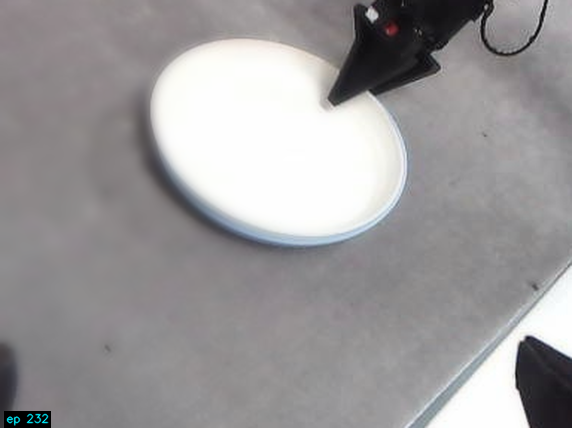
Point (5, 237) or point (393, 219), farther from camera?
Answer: Point (393, 219).
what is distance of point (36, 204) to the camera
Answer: Roughly 46.1 centimeters from the viewpoint.
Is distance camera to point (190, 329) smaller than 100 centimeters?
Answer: yes
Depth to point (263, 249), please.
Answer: Estimated at 48.5 centimeters.
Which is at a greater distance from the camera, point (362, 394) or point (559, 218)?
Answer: Looks like point (559, 218).
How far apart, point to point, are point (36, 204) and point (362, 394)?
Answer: Roughly 25.3 centimeters in a straight line.
